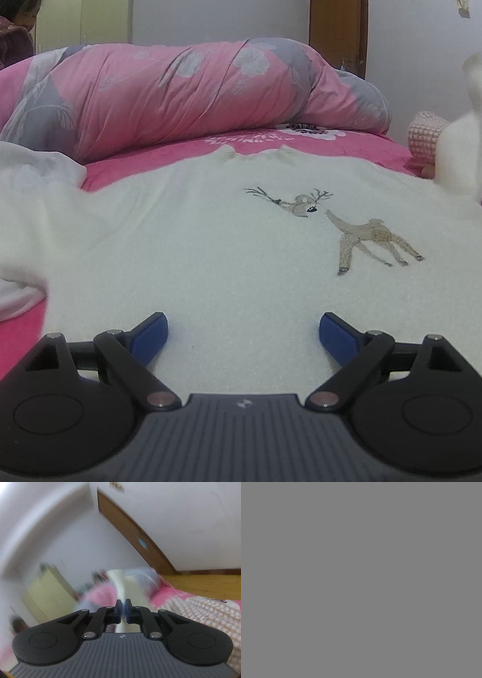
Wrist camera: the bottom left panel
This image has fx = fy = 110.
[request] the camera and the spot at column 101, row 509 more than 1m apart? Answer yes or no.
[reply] yes
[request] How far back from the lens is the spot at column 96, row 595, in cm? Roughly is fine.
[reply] Looks like 66cm.
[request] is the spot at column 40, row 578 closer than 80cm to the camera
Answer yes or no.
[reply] no
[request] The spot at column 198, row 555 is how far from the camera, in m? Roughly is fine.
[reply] 1.03m, roughly.
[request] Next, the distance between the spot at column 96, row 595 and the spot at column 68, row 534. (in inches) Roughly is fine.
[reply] About 89in apart.
